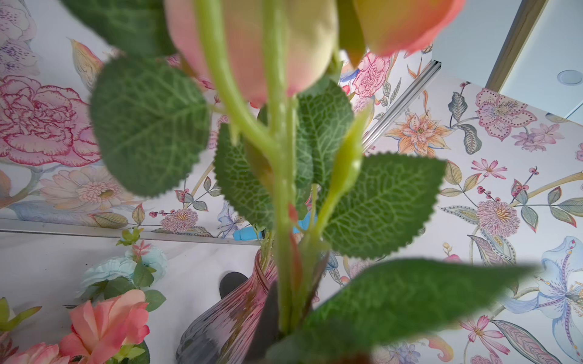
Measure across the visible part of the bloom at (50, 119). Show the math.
Actual size ≈ 11.3 cm
Endpoints: (50, 85), (50, 162)
Size in pixels = 162 - 85 = 77 px
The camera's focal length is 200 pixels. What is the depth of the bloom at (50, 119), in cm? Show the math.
Distance = focal length * actual size / size in pixels = 200 * 11.3 / 77 = 29.4 cm
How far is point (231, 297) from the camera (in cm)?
32.3
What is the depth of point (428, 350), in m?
0.595
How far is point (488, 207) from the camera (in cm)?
61.4
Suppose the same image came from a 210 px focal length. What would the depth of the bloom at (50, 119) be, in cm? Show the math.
Distance = focal length * actual size / size in pixels = 210 * 11.3 / 77 = 30.8 cm
